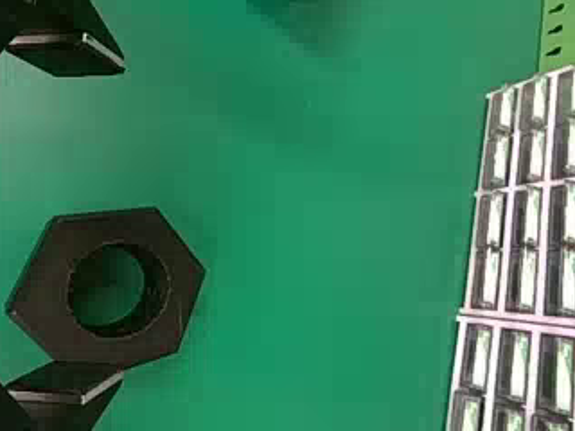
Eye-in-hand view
The black hexagonal nut located at (45, 288) has a depth from the camera of 7.6 inches.
The distance of pixel (450, 248) from the black hexagonal nut located at (45, 288) is about 16.8 inches.
The camera's distance to pixel (496, 140) comes out to 19.9 inches.
In this image, the depth of pixel (450, 248) is roughly 18.6 inches.
Pixel (500, 187) lies at roughly 19.1 inches from the camera.
